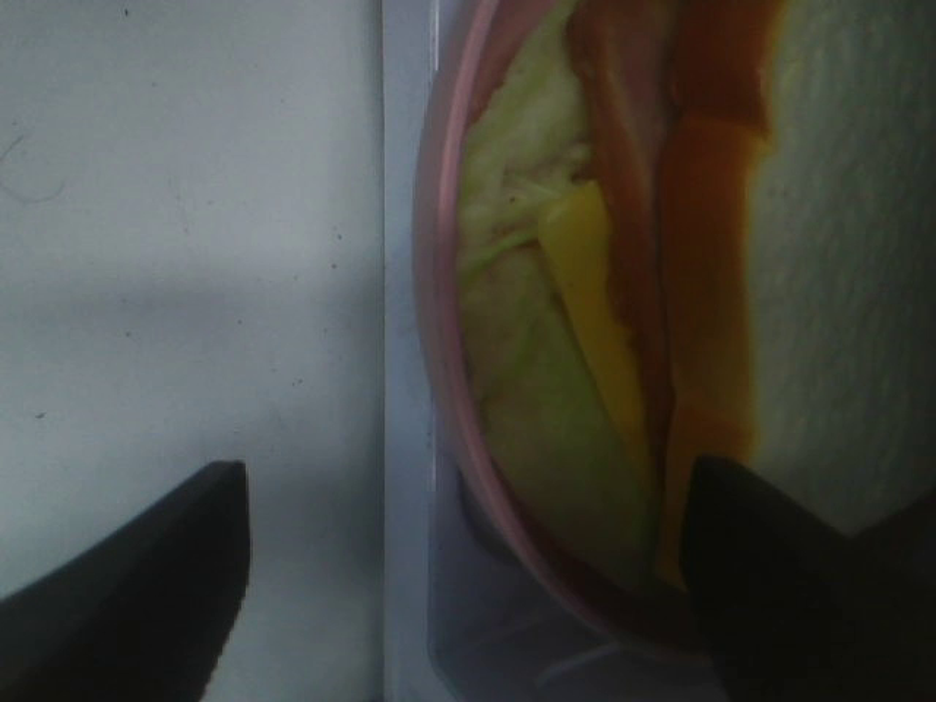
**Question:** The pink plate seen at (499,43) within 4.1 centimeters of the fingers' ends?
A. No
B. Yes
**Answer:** A. No

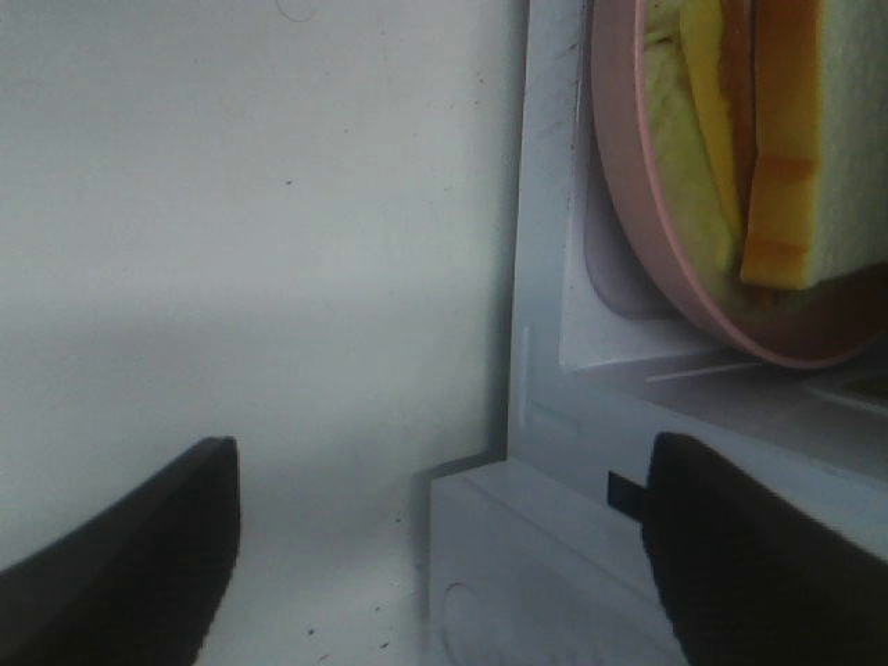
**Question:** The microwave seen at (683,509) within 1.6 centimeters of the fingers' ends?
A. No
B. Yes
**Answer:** A. No

